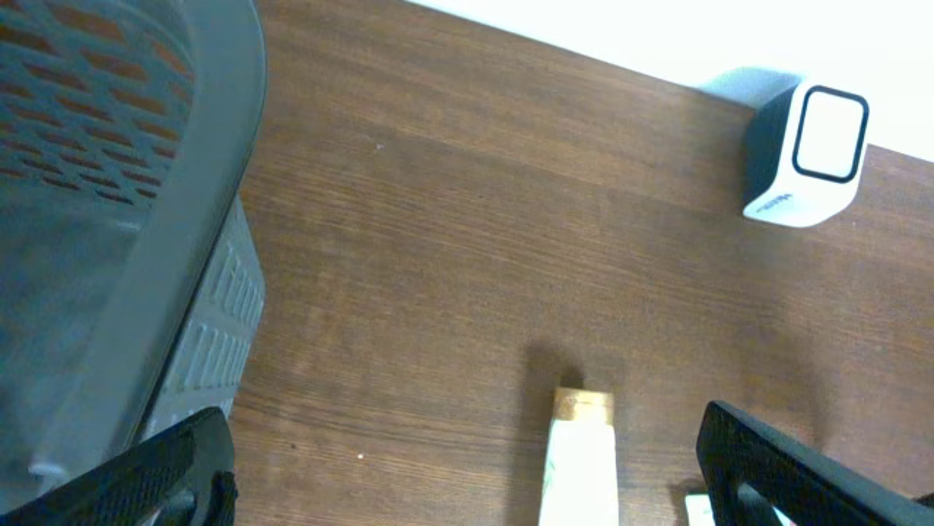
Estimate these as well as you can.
horizontal and vertical fingertip correction for the grey basket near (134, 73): 0.145 metres left / 0.057 metres up.
end effector to the grey basket axial: 0.148 metres.
